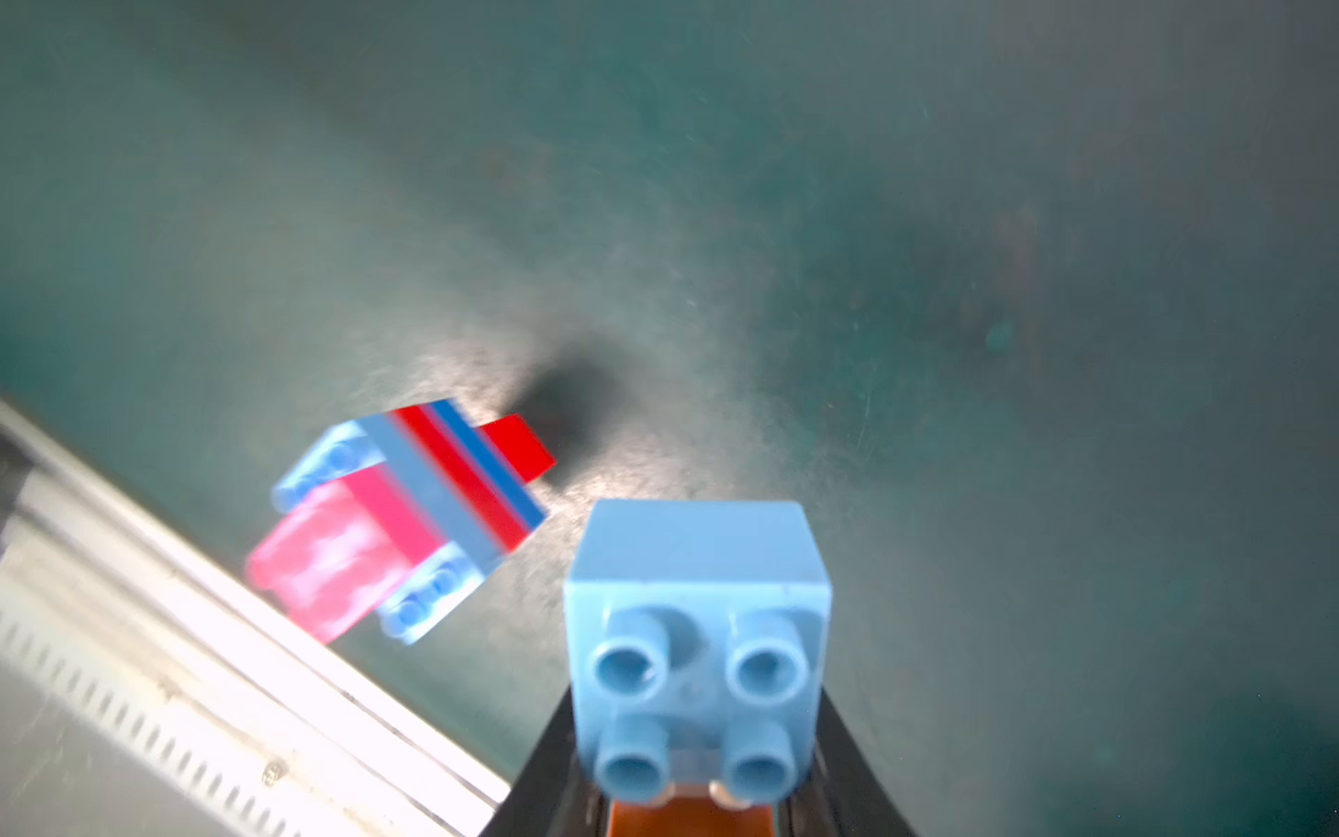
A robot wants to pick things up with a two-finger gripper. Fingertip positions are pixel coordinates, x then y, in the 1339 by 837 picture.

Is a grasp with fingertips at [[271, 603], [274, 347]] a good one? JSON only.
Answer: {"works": false, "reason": "misses"}

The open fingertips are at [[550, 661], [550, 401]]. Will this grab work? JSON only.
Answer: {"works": false, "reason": "misses"}

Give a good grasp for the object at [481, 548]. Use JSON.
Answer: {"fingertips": [[324, 418], [474, 624]]}

